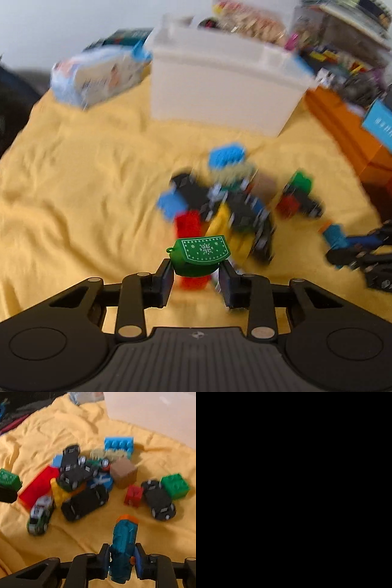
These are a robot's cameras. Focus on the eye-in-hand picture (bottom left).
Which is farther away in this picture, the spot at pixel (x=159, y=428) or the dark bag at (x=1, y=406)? dark bag at (x=1, y=406)
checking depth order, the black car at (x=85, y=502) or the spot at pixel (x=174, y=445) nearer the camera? black car at (x=85, y=502)
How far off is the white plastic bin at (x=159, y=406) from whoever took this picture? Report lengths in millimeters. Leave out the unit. 270
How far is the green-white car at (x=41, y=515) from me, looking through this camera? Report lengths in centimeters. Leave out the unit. 21
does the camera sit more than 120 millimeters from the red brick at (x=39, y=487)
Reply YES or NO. YES
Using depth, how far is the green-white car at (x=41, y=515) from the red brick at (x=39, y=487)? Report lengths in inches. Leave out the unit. 2
